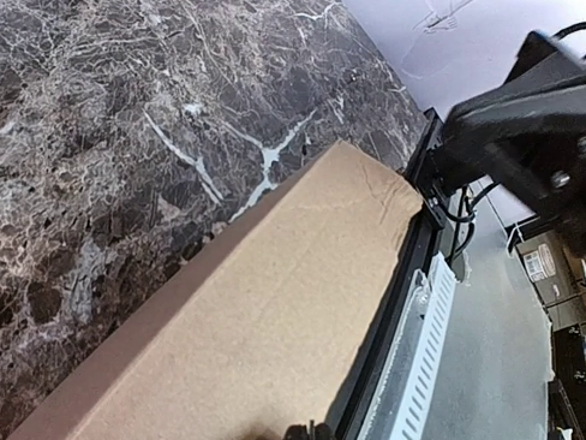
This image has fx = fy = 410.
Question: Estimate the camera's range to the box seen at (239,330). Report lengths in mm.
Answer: Approximately 102 millimeters.

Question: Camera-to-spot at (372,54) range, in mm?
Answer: Its depth is about 574 millimeters.

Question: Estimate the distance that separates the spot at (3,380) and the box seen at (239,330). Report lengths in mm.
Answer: My estimate is 104 millimeters.

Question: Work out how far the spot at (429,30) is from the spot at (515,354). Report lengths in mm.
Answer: Looks like 539 millimeters.

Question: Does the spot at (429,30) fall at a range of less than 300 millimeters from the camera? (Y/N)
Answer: N

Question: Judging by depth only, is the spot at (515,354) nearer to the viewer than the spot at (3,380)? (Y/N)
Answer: N

